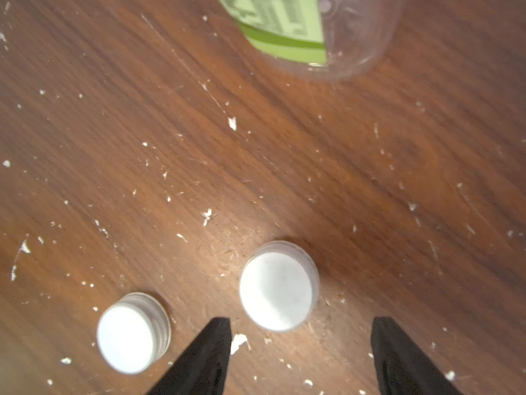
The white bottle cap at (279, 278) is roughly 37 mm across.
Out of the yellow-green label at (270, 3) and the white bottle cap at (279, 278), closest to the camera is the yellow-green label.
